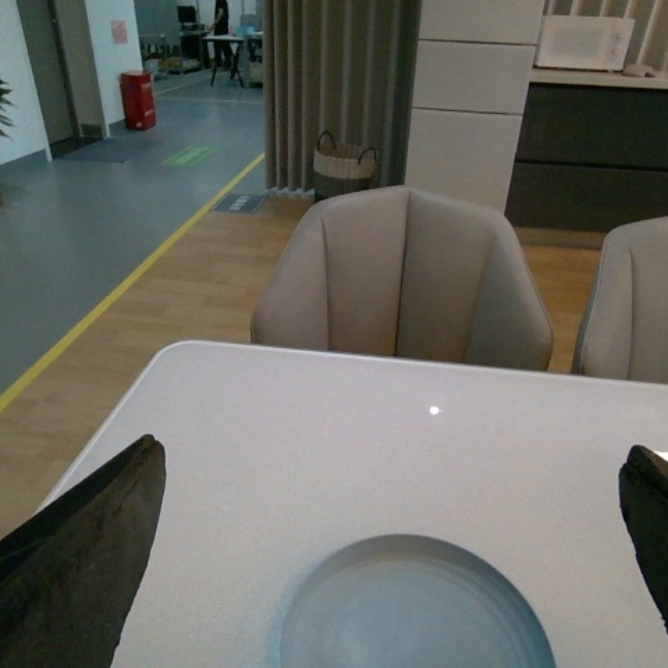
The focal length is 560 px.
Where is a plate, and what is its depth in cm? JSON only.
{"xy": [409, 613], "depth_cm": 45.4}
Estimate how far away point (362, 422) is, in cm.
69.3
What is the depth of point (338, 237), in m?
0.90
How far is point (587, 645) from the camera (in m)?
0.43
